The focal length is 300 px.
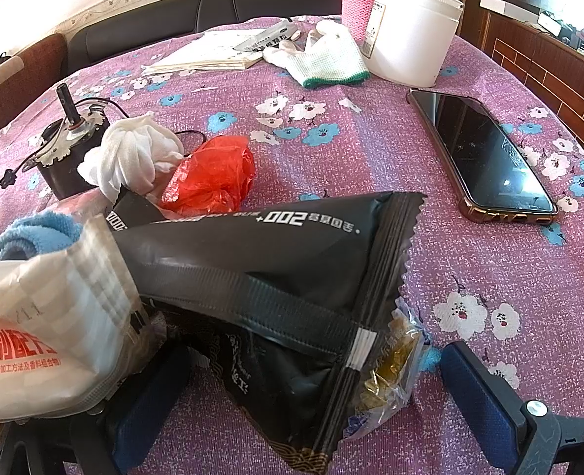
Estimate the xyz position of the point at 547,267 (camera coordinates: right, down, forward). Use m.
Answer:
(0.142, 0.014, 0.124)

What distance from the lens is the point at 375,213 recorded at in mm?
75

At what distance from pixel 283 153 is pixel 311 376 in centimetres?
15.4

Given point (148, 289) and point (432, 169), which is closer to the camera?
point (148, 289)

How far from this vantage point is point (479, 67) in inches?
9.59

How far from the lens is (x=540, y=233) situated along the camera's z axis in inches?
5.51

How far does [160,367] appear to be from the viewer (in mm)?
82

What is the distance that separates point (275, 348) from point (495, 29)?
4.547 feet

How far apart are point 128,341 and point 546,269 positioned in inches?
7.62

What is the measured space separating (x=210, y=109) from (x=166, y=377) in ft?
0.739

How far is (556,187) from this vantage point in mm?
156

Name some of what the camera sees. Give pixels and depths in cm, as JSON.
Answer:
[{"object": "table", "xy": [493, 260], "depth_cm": 13.1}]

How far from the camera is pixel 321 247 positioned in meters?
0.069

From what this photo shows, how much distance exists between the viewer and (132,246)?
0.085 metres

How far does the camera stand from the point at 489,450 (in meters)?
0.056

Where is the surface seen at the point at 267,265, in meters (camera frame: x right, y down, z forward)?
(-0.006, 0.006, 0.068)

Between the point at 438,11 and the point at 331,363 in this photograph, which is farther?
the point at 438,11

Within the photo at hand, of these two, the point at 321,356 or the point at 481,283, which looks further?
the point at 481,283
